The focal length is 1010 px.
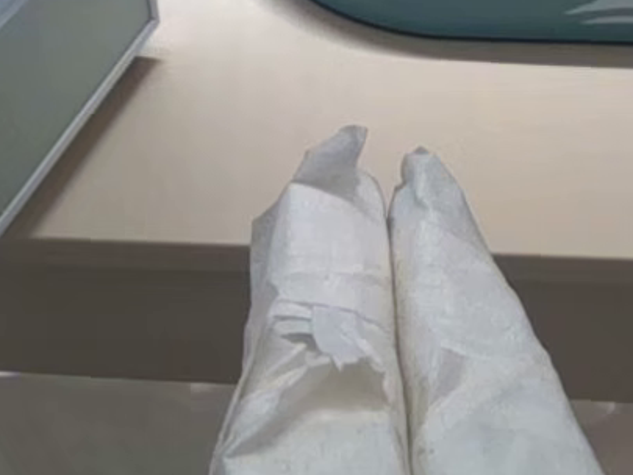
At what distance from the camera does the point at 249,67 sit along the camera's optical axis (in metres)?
0.461

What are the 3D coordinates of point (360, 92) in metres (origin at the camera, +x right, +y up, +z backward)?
(0.019, 0.063, -0.447)

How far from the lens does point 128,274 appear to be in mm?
400

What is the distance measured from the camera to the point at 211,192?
0.405m

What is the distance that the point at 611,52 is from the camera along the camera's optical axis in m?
0.463

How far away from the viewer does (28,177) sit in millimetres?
383

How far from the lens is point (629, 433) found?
90.2cm

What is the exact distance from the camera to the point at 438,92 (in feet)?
1.464

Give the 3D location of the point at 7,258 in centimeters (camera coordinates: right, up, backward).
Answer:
(-12.2, -0.9, -39.9)

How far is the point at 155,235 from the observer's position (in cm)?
39.0

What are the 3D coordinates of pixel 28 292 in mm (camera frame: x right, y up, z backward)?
(-118, -23, -414)

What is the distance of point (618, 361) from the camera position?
1.403 feet

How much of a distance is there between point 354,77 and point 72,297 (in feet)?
0.510
